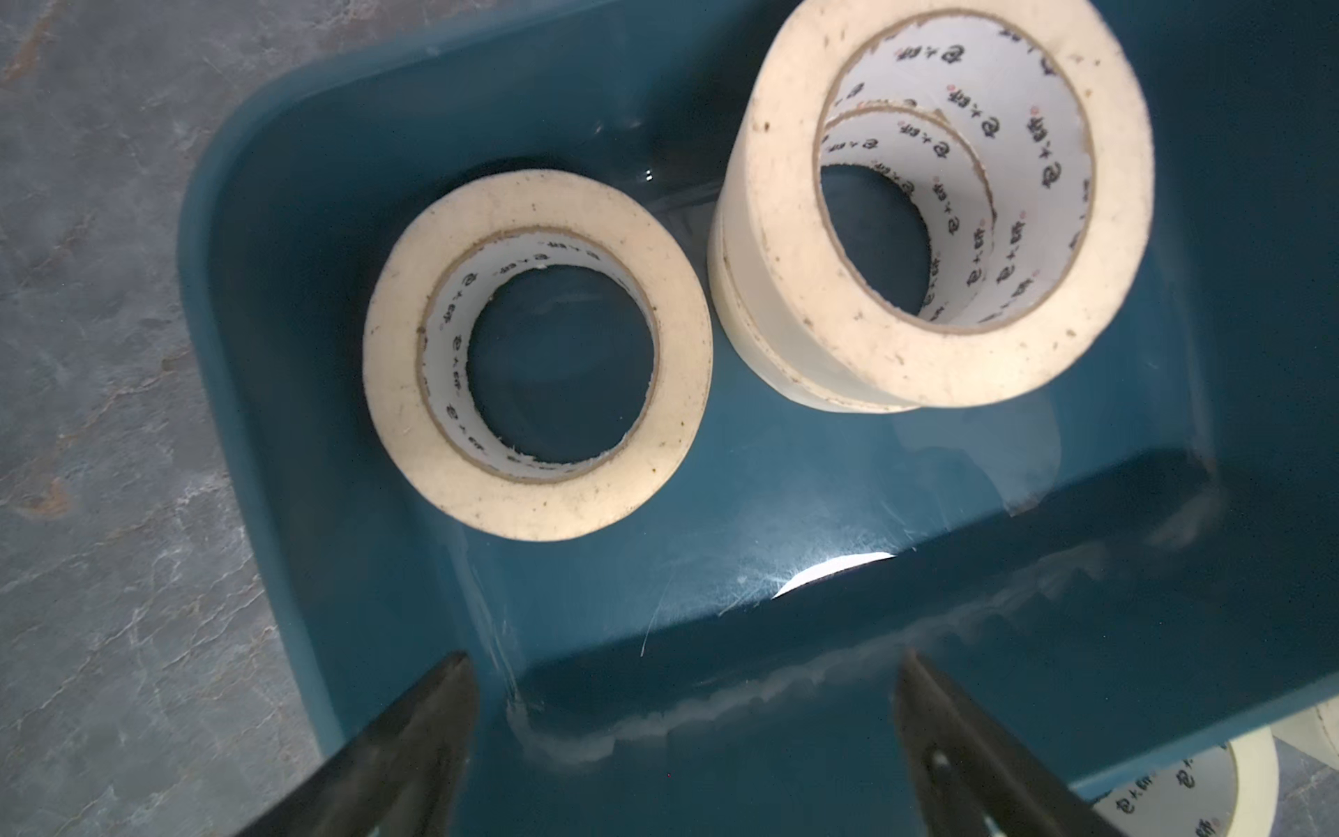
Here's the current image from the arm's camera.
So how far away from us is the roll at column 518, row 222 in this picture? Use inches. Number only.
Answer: 6
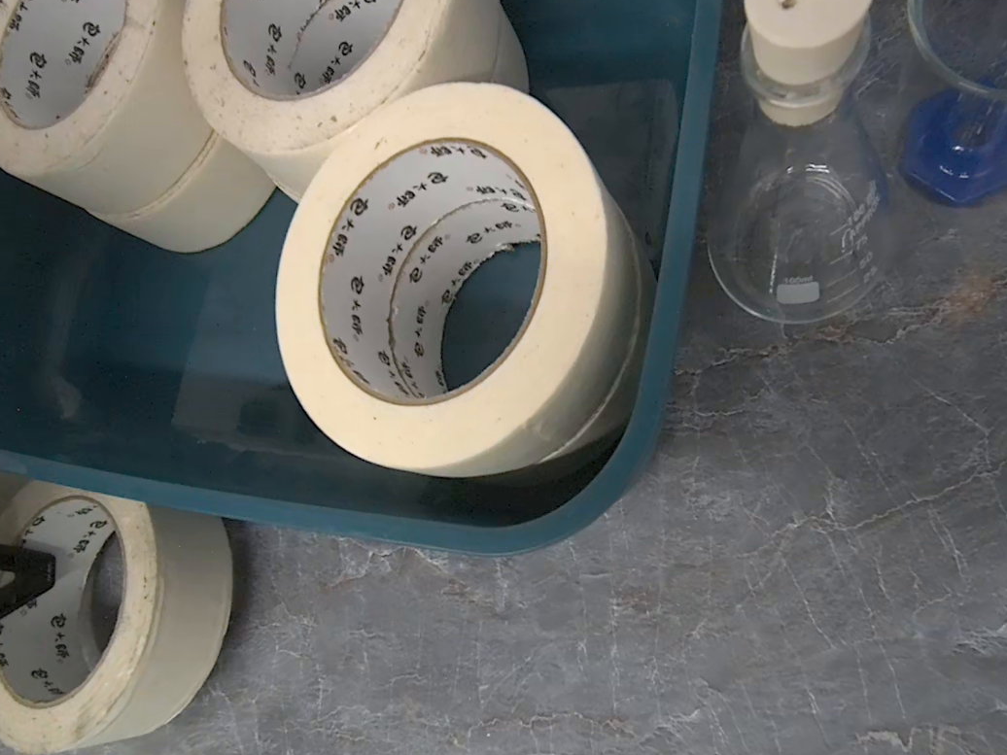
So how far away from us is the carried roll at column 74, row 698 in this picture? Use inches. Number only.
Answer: 10
